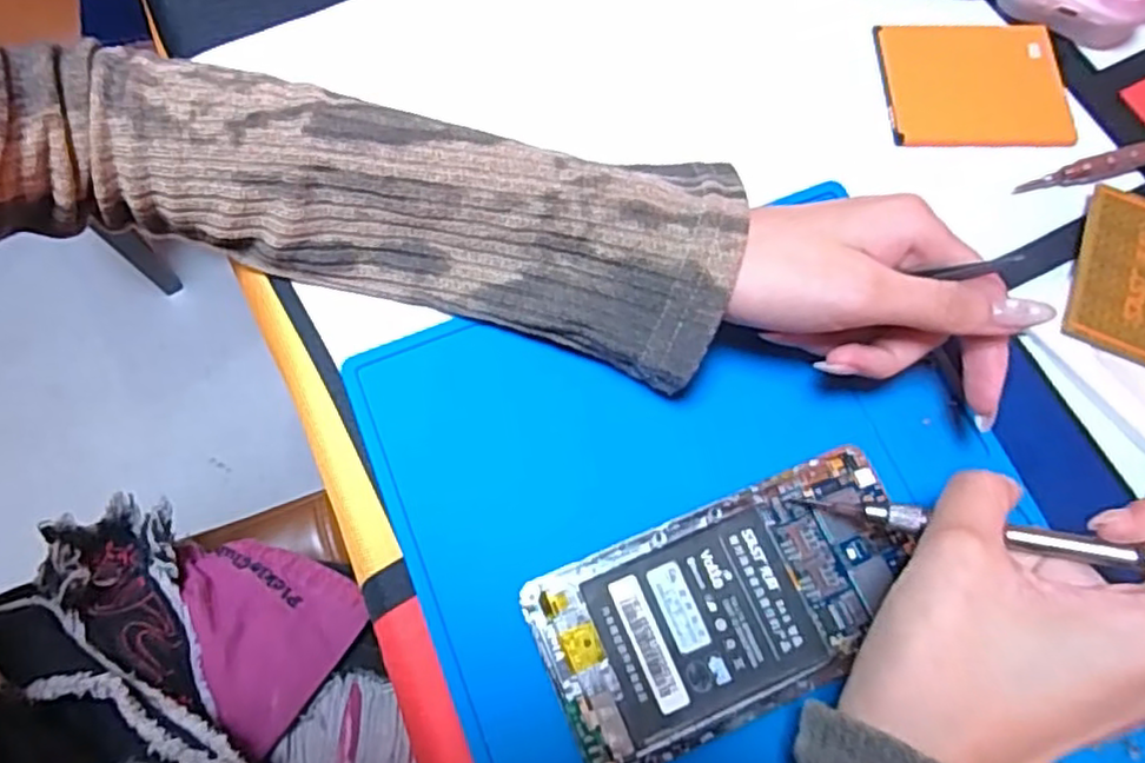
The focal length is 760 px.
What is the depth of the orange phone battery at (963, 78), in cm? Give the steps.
Edges: (883, 87), (1065, 87)
True span ≈ 8.4 cm
Span in pixels = 1065 − 883 = 182 px
Depth = focal length × true span ÷ span in pixels = 760 × 8.4 ÷ 182 = 35.1 cm
